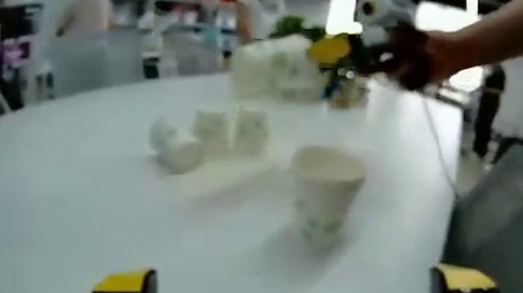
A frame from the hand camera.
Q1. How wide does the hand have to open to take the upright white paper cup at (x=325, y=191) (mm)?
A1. About 57 millimetres.

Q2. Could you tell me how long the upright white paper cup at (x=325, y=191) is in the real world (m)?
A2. Roughly 0.091 metres at its longest.

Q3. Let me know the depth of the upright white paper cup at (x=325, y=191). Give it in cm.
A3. I'd say 22.6 centimetres.

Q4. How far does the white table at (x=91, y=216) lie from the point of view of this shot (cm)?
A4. 24.8 centimetres, roughly.

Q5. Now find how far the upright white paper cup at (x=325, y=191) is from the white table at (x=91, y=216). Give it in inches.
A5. The distance is about 11.0 inches.

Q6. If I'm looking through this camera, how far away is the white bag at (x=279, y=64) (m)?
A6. Looks like 0.265 metres.

